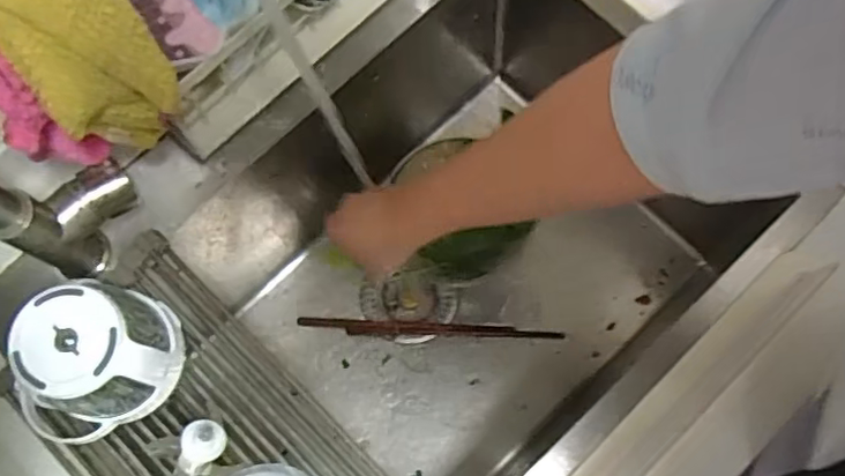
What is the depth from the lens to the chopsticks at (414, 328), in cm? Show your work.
Edges: (298, 325), (564, 337)
Physical size across the view ≈ 30.2 cm
Size in the image = √((564 - 298)² + (337 - 325)²) = 266 px
Focal length ≈ 670 px
Depth = focal length · physical size / size in the image = 670 · 30.2 / 266 = 76.1 cm
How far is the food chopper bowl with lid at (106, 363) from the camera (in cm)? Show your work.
Edges: (6, 362), (186, 362)
Physical size across the view ≈ 13.2 cm
Size in the image = 186 - 6 = 180 px
Depth = focal length · physical size / size in the image = 670 · 13.2 / 180 = 49.1 cm
